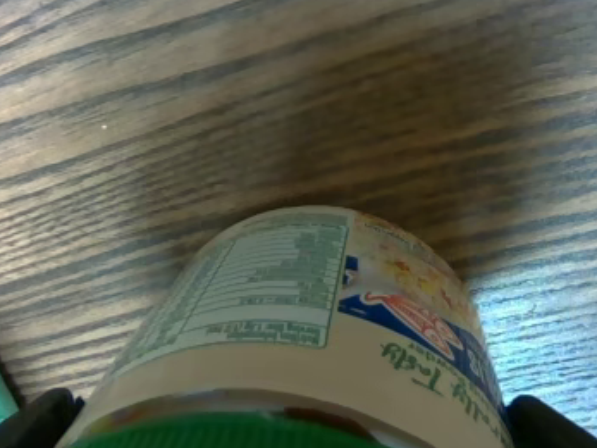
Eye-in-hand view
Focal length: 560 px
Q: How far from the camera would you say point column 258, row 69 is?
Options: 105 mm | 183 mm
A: 105 mm
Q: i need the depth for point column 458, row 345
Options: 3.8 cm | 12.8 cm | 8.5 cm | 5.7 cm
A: 8.5 cm
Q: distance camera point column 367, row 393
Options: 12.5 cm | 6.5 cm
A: 6.5 cm
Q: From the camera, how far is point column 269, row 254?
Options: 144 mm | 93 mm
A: 93 mm
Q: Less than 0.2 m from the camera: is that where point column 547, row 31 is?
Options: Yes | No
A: Yes
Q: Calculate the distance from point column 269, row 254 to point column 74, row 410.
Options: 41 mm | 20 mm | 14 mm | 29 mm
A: 41 mm
